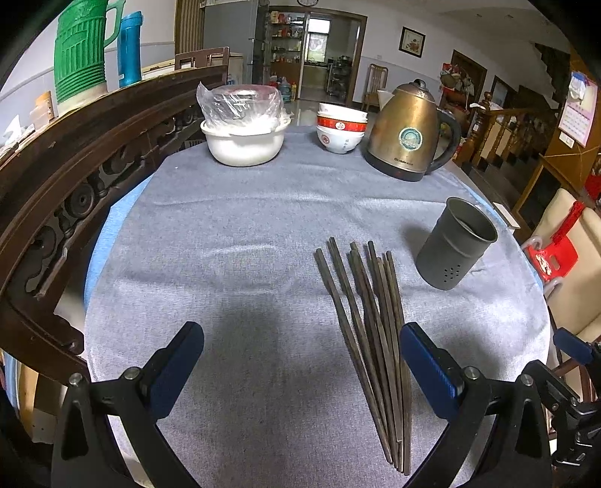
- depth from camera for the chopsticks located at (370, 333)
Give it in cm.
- 22.1 centimeters
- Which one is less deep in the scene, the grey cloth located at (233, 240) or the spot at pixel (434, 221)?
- the grey cloth located at (233, 240)
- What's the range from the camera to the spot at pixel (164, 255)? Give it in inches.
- 10.2 inches
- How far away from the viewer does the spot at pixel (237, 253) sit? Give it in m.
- 0.275 meters
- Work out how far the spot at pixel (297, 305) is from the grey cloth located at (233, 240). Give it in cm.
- 12.1 centimeters
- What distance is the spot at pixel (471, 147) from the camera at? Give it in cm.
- 221.1 centimeters
